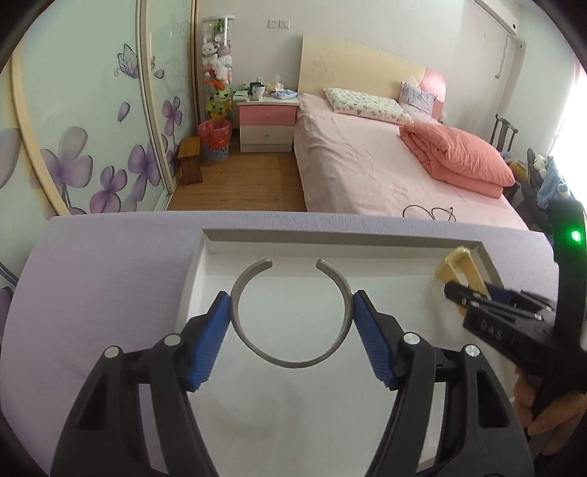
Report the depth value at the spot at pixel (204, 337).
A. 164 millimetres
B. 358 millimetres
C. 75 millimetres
C
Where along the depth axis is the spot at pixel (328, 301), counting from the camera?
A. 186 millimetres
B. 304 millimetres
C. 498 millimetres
A
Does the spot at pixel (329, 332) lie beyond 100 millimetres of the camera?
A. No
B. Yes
B
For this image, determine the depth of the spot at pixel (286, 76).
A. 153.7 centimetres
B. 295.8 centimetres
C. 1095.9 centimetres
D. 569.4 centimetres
A
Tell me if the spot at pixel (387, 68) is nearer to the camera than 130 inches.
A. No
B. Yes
B
